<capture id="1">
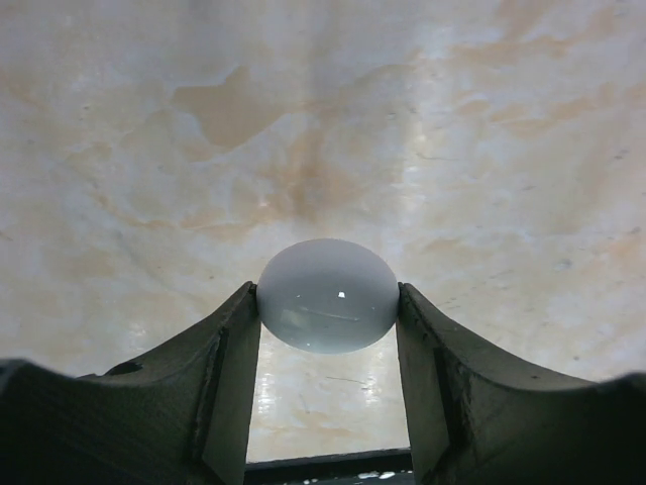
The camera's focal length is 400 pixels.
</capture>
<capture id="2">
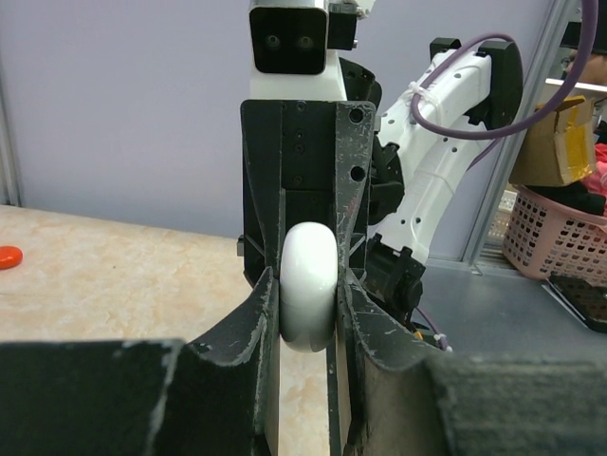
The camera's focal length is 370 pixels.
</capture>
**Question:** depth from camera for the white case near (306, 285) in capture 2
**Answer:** 0.121 metres

